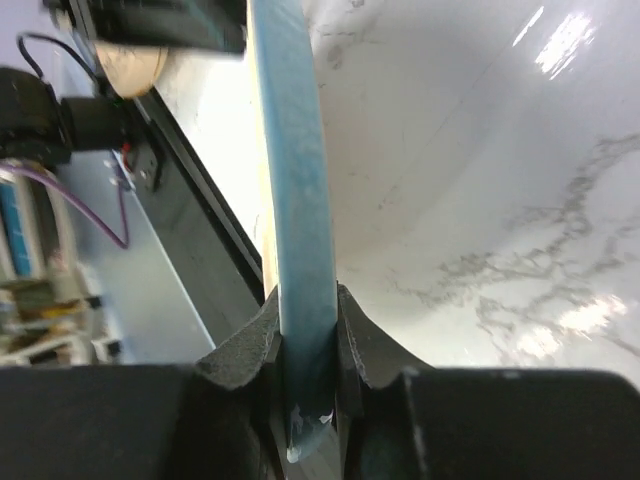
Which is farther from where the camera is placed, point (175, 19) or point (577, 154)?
point (175, 19)

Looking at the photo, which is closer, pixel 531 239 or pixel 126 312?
pixel 531 239

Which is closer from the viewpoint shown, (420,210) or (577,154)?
(577,154)

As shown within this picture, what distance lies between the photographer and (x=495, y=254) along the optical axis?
7.21 inches

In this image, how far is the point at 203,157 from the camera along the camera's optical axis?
0.37 m

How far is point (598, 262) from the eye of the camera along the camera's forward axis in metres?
0.15

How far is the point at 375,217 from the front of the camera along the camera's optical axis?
0.758 feet

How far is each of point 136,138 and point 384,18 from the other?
0.35 meters

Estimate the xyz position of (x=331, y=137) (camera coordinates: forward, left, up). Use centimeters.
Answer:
(24.2, -0.8, 6.4)

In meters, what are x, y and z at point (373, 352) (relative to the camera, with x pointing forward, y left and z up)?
(0.084, -0.012, -0.024)

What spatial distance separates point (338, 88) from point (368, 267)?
10.9cm

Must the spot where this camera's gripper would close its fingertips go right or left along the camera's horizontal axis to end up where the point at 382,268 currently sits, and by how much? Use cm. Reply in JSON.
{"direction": "right", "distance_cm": 4.1}

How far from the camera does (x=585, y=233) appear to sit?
154mm

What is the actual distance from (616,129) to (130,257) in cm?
59.9

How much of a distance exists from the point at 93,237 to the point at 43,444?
80.7 centimetres

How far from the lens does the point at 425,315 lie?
0.22 m

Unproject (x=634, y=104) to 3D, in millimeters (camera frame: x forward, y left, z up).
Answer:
(135, -110, 48)

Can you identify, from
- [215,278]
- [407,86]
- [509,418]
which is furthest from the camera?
[215,278]

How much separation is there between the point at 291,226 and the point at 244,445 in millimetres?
47

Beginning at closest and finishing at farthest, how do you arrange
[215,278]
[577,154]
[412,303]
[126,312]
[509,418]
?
[509,418], [577,154], [412,303], [215,278], [126,312]

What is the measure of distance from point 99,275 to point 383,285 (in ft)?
2.31

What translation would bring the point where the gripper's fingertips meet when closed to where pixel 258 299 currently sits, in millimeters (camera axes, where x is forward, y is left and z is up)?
(201, 51, -32)

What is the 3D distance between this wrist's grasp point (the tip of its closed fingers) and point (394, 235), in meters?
0.09

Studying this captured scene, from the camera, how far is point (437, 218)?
201 millimetres

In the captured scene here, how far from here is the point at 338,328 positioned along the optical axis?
0.329 feet

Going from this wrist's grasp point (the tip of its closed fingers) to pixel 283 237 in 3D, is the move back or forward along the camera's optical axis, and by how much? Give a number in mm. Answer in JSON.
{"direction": "back", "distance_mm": 59}

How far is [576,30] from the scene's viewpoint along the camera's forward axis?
142mm
